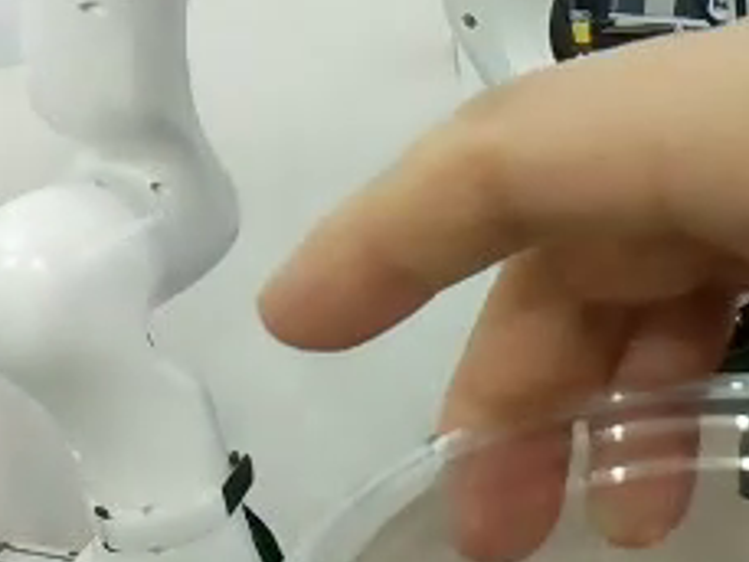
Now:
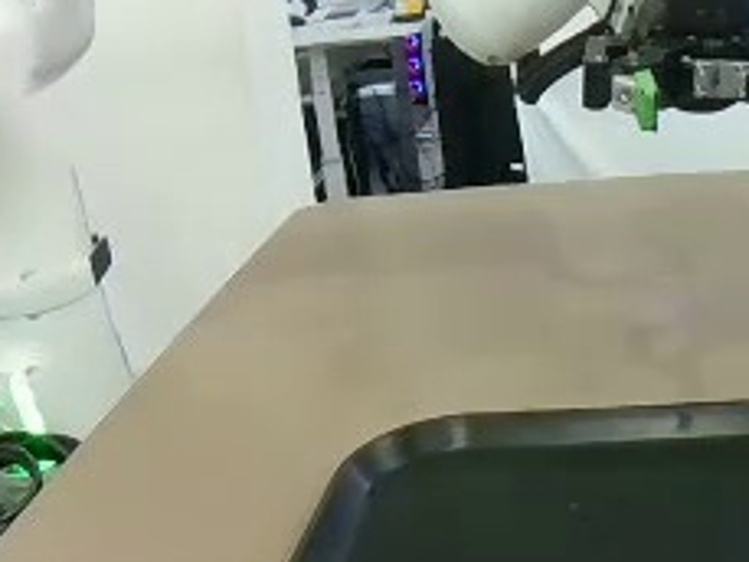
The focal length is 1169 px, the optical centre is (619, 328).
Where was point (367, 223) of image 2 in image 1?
hidden
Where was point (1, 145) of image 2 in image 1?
[113, 378]
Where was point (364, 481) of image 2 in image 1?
out of view
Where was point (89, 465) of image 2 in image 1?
out of view
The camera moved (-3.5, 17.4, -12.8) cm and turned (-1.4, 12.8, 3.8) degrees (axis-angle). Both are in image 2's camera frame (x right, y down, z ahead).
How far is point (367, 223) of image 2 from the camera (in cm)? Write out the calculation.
In image 1: hidden, so can't triangulate
Depth ≈ 93.5 cm
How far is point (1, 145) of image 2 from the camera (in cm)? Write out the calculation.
In image 1: (113, 378)
Lens distortion: too large to triangulate
Depth ≈ 74.7 cm
